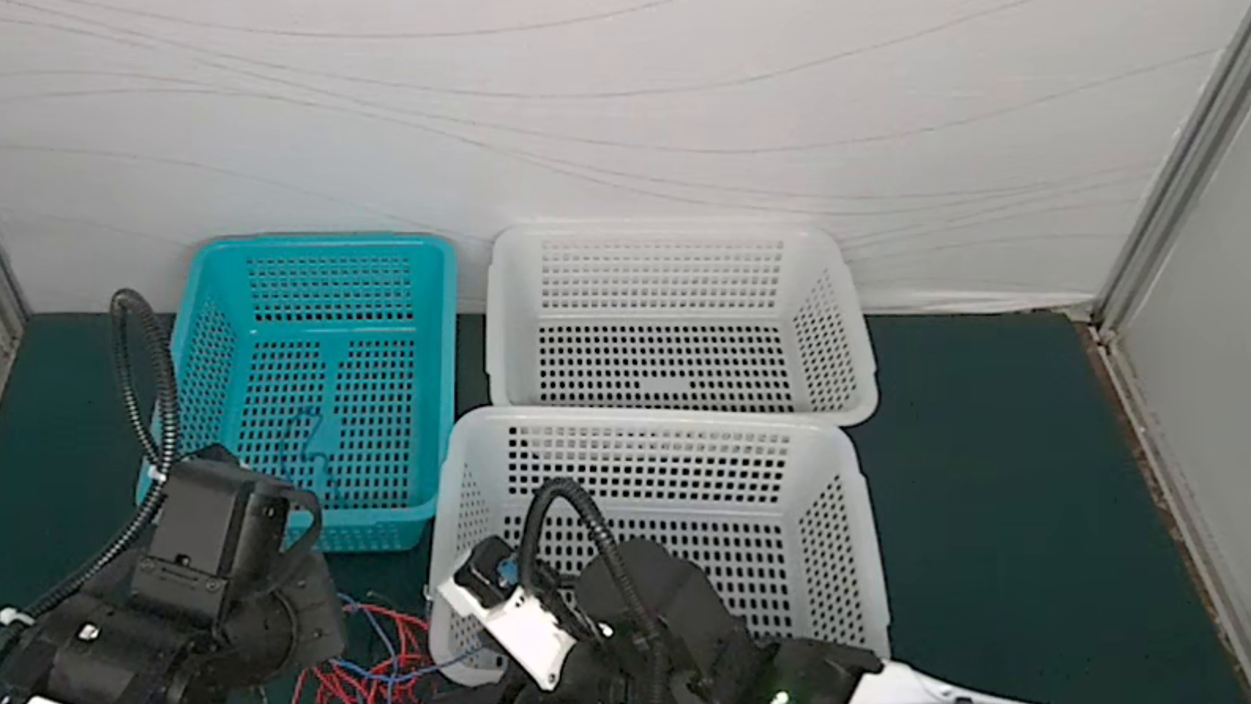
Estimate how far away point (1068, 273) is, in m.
1.230
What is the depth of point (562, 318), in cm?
123.4
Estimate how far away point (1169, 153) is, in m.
1.132
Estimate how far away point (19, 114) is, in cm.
108.4
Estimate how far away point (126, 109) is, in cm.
107.7
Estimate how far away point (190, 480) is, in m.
0.582
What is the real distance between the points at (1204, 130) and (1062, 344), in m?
0.261
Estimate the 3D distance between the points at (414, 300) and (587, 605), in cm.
64.6
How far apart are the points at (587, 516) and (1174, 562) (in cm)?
76.5
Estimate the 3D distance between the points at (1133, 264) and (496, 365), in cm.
68.7
